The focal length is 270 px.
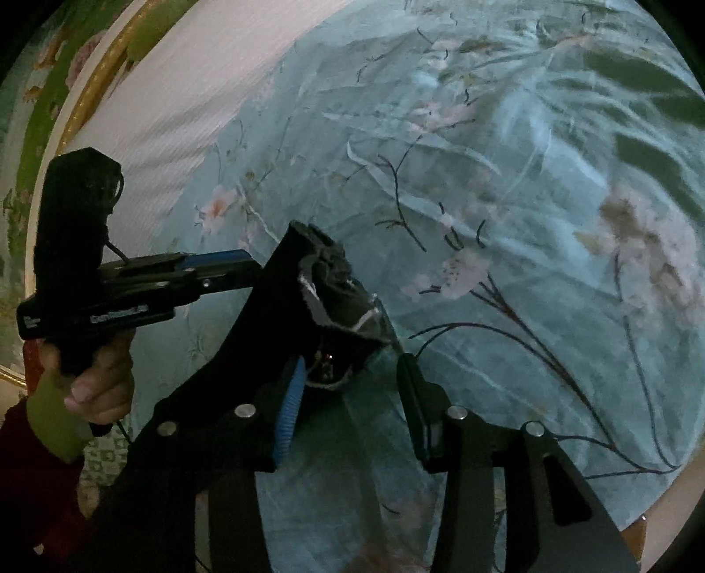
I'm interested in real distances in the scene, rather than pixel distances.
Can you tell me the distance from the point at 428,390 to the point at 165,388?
18.07 inches

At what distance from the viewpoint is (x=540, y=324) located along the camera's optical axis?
3.75 inches

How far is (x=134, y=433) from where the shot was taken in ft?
1.63

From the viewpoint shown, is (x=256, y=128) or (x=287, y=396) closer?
(x=287, y=396)

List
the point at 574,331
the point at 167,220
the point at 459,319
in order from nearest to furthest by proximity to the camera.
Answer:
the point at 574,331 → the point at 459,319 → the point at 167,220

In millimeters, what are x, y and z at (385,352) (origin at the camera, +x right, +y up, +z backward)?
(20, -33, -145)

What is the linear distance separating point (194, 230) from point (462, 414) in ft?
1.72

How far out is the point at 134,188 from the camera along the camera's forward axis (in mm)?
417

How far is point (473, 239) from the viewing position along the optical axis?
12.5cm

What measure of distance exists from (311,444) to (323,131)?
299 mm

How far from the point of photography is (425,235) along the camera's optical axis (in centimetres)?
14.6

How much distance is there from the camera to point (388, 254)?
0.528 ft

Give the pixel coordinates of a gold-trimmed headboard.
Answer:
[101,71]

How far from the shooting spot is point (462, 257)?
0.13 metres

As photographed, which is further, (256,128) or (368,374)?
(256,128)

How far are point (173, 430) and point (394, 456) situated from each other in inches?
4.28

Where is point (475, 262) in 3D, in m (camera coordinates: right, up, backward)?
(0.062, 0.014, -0.122)

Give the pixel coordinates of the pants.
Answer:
(272,344)

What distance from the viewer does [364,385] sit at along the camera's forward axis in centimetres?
14.9
